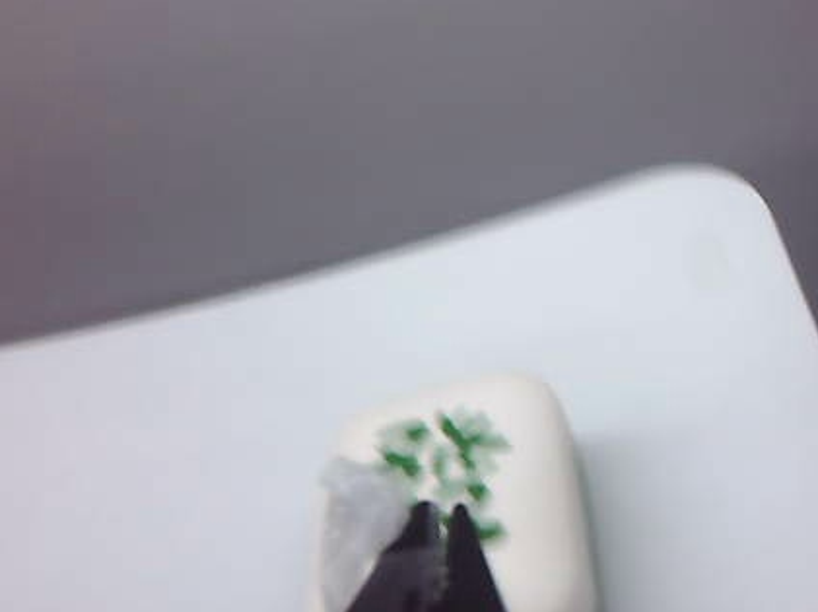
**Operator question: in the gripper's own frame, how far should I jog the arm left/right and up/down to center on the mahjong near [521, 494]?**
right 0.2 inches / down 5.7 inches

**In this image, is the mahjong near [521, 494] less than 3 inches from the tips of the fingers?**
no

